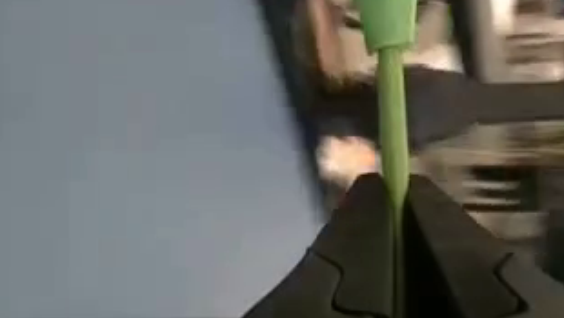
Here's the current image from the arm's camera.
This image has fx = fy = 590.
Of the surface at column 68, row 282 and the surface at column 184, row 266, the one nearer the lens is the surface at column 68, row 282.
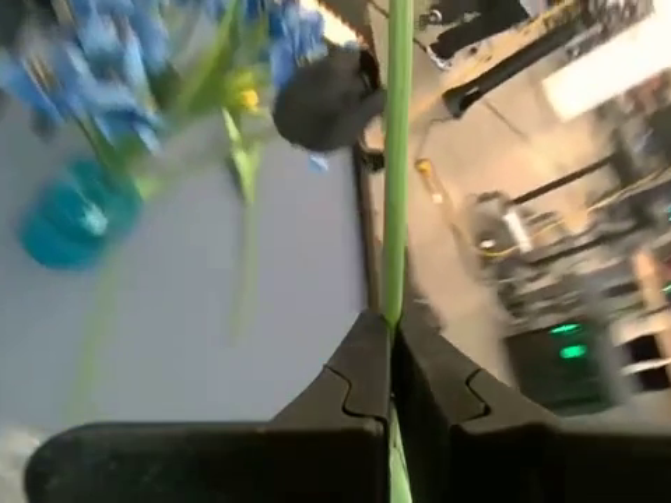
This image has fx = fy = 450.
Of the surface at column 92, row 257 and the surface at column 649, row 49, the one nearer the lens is the surface at column 92, row 257.
